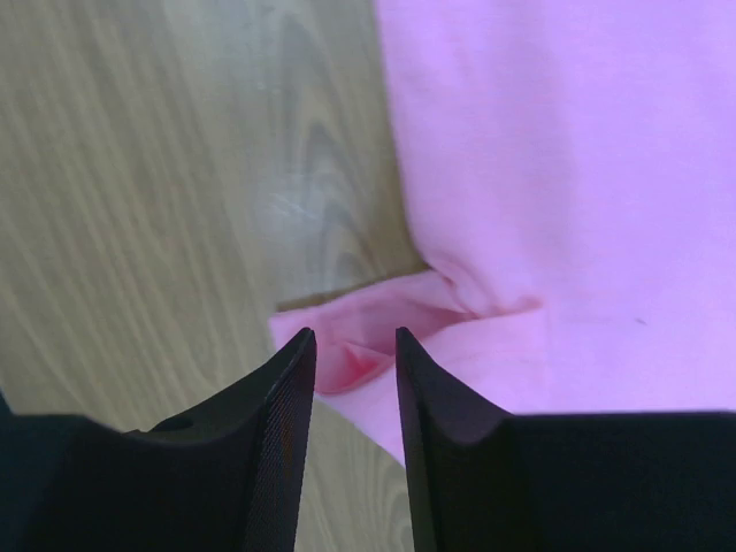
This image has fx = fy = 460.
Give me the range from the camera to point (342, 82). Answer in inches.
Approx. 6.2 in.
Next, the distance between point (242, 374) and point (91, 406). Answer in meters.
Approx. 0.082 m.
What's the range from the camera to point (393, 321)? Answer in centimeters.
Approx. 18.8 cm.
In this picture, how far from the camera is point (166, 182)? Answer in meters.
Approx. 0.176 m.
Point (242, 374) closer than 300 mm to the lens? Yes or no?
Yes.
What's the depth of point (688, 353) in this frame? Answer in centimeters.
Approx. 18.2 cm.
